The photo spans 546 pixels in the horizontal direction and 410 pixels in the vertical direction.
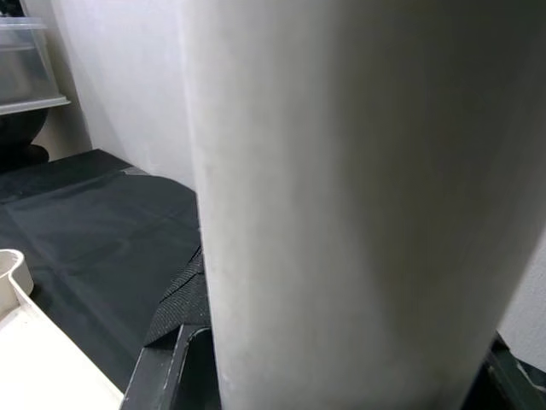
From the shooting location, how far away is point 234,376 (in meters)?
0.06

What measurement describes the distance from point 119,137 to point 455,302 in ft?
2.52

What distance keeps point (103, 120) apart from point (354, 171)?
2.625 ft

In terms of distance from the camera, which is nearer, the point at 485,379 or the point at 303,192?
the point at 303,192

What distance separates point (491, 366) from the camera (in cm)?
6.2

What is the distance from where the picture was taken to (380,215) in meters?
0.04

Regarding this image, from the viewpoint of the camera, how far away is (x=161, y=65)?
0.55m

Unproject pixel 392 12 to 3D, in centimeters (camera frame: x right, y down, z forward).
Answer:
(1.1, -1.7, 3.2)

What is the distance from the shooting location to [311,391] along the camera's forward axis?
0.05 m

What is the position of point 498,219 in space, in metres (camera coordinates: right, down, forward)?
(0.028, 0.003, 0.044)

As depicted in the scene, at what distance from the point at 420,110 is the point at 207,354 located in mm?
53

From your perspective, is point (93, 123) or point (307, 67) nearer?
point (307, 67)

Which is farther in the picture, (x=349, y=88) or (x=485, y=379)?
(x=485, y=379)

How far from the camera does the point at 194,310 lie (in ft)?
0.21

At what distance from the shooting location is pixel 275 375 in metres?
0.05

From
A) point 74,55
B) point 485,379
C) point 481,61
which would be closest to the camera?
point 481,61

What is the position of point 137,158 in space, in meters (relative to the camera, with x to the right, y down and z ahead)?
(-0.279, -0.083, 0.706)

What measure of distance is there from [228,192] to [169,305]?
0.116 ft

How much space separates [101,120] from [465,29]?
81.1 cm

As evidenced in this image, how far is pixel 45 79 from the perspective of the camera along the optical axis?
737 millimetres

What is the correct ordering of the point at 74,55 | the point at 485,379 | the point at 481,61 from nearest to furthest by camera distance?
the point at 481,61, the point at 485,379, the point at 74,55

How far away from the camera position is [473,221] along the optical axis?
4.3 centimetres
